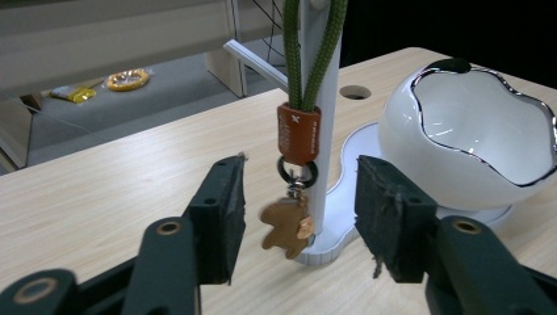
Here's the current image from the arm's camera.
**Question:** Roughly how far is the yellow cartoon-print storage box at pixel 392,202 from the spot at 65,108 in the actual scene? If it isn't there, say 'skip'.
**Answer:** skip

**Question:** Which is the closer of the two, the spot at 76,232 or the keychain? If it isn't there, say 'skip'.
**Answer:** The keychain.

